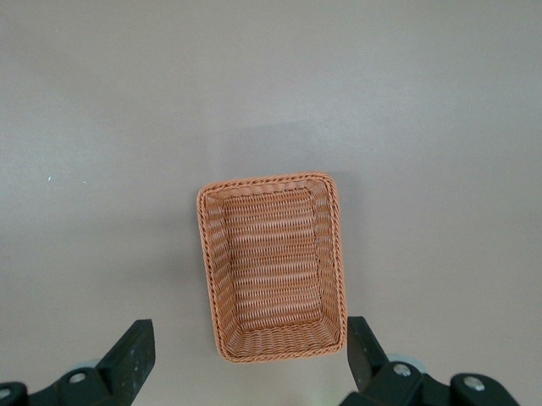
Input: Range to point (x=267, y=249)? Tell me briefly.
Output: 637 millimetres or so.
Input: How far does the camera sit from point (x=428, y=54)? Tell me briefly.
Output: It's roughly 585 millimetres from the lens.
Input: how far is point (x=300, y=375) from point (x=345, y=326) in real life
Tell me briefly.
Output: Close to 173 millimetres.
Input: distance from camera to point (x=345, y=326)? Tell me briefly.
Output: Point (x=345, y=326) sits about 590 millimetres away.
